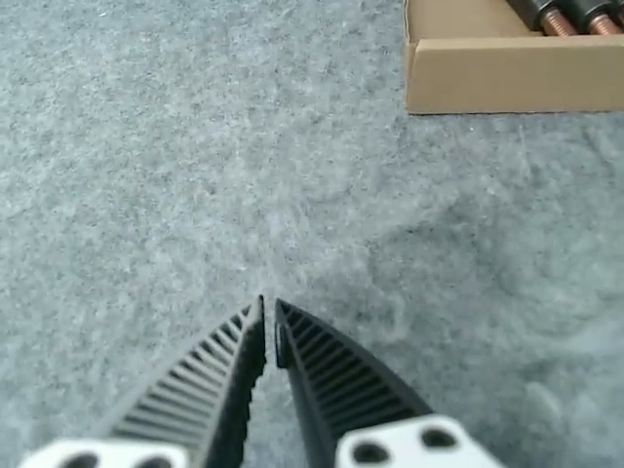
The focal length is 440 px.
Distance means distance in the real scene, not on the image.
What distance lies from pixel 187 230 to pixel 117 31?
151 millimetres

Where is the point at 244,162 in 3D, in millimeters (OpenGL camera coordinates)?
(-32, 33, -210)

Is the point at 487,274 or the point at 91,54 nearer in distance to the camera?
the point at 487,274

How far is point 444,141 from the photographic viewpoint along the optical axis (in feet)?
0.652

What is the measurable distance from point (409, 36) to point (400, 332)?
0.154m

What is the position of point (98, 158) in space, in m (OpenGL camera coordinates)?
(-0.108, 0.037, -0.224)

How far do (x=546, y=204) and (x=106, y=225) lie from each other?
0.192m

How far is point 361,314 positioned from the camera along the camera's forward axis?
0.170 metres

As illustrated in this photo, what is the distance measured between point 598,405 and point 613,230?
67 millimetres

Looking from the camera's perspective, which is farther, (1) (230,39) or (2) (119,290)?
(1) (230,39)

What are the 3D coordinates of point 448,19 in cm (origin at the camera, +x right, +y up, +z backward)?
(7.1, 11.1, -23.1)

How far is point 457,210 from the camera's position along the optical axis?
0.183 meters

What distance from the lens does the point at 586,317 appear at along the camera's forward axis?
6.24 inches

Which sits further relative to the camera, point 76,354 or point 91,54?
point 91,54

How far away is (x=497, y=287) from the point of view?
6.59 inches

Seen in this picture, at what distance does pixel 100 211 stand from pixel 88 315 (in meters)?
0.051

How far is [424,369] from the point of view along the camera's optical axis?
159mm

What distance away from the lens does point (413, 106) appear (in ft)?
0.660

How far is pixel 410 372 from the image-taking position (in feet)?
0.521

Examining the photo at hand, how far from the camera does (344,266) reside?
18.0 centimetres

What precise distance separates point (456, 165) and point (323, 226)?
6.4 cm
